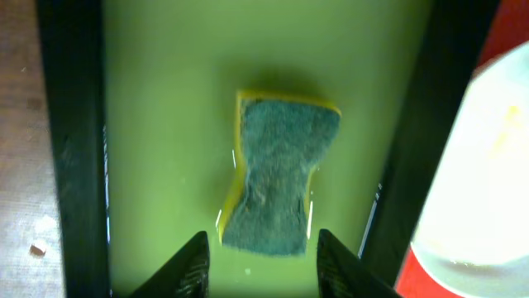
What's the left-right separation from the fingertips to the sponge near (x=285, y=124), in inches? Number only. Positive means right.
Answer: +0.4
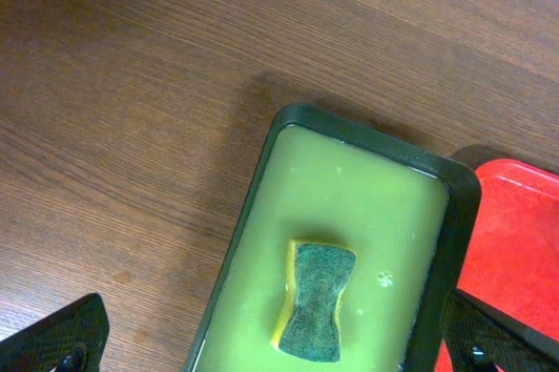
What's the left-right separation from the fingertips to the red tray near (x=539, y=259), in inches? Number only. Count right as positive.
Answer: +10.1
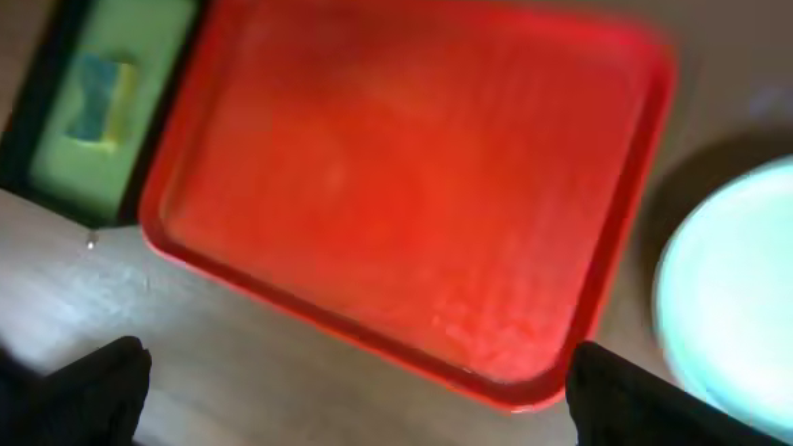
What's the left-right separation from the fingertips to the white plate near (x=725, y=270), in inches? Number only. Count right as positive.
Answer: +9.8
